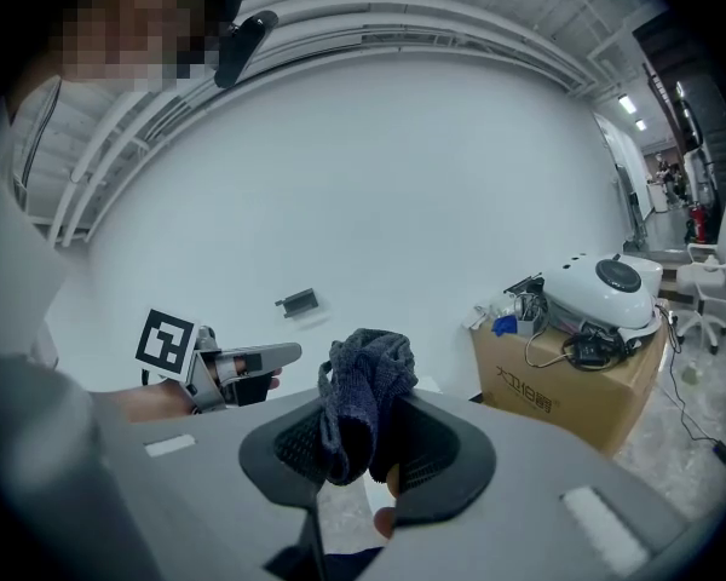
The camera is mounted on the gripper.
From the lens, the surface at (x=345, y=171) is about 84.0 centimetres away.
Of the surface at (x=374, y=363) and the surface at (x=300, y=203), the one with the larger depth is the surface at (x=300, y=203).
In this image, the depth of the surface at (x=265, y=322) is roughly 89.7 centimetres.
Straight-line distance, the surface at (x=300, y=203) to the surface at (x=468, y=271): 94.4 centimetres.
The 3D distance between the surface at (x=516, y=349) and the surface at (x=265, y=322) comes to 115.9 centimetres.
Along the camera's viewing axis, the surface at (x=332, y=155) is 83.0 centimetres out.
The surface at (x=516, y=349) sits 55.9 centimetres from the camera.
